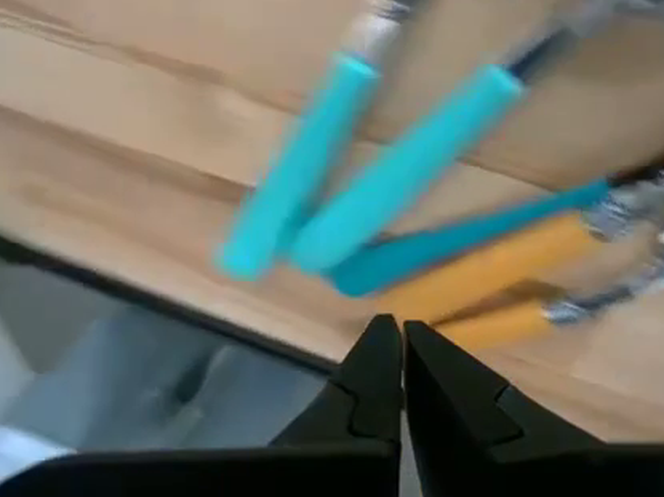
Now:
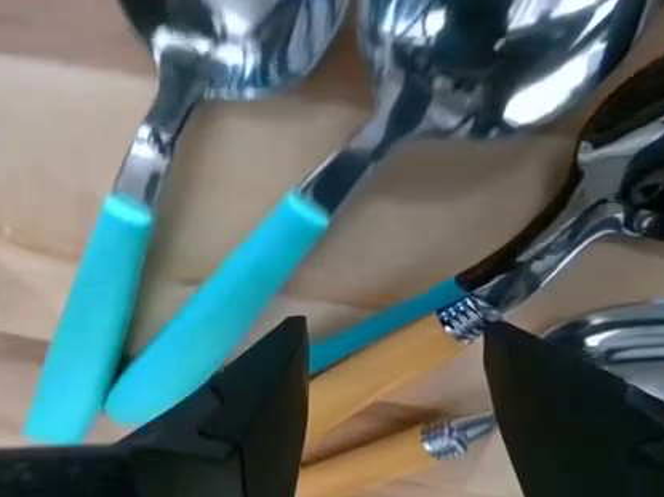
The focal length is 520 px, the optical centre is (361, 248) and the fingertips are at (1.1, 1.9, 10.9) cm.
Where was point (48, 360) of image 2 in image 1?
[247, 204]
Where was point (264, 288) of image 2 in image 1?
[447, 156]
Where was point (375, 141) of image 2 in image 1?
[583, 15]
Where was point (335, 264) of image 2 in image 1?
[511, 139]
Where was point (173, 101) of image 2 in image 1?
out of view
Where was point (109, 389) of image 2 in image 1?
[293, 237]
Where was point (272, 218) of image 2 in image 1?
[471, 87]
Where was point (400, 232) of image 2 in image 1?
[574, 110]
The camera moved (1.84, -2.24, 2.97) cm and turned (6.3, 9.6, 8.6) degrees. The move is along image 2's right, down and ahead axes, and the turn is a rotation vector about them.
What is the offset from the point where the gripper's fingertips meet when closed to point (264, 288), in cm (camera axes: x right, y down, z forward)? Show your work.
Same point in image 1: (447, 156)
Lens distortion: small
Without the rotation = (447, 156) rotated by (-6.3, -9.6, -8.6) degrees = (349, 210)
Shift in x = 349 - 264 = 85 px
Pixels from centre = 349 - 361 = -12 px
Depth = (focal length * move right - pixels from centre * move ahead) / shift = (520 * 1.84 - (-12) * 2.97) / 85 = (956.8 - (-35.64)) / 85 = 992.44 / 85 = 11.7 cm
Right of the camera = (x - centre x) * depth / focal length = (264 - 361) * 11.7 / 520 = -2.2 cm
Down from the camera = (y - centre y) * depth / focal length = (288 - 248) * 11.7 / 520 = 0.9 cm
From the fingertips = (right, down, depth) - fingertips = (-2.2, 0.9, 11.7) - (1.1, 1.9, 10.9) = (-3.3, -1.0, 0.8) cm
Is that point where the fingertips would close? maybe
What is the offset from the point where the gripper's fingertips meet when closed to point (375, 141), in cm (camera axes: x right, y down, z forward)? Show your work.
Same point in image 1: (583, 15)
Lens distortion: small
Without the rotation = (583, 15) rotated by (-6.3, -9.6, -8.6) degrees = (450, 69)
Shift in x = 450 - 375 = 75 px
Pixels from centre = 450 - 361 = 89 px
Depth = (focal length * move right - pixels from centre * move ahead) / shift = (520 * 1.84 - 89 * 2.97) / 75 = (956.8 - 264.33) / 75 = 692.47 / 75 = 9.2 cm
Right of the camera = (x - centre x) * depth / focal length = (375 - 361) * 9.2 / 520 = 0.2 cm
Down from the camera = (y - centre y) * depth / focal length = (141 - 248) * 9.2 / 520 = -1.9 cm
From the fingertips = (right, down, depth) - fingertips = (0.2, -1.9, 9.2) - (1.1, 1.9, 10.9) = (-0.9, -3.8, -1.7) cm
Is that point where the fingertips would close? no
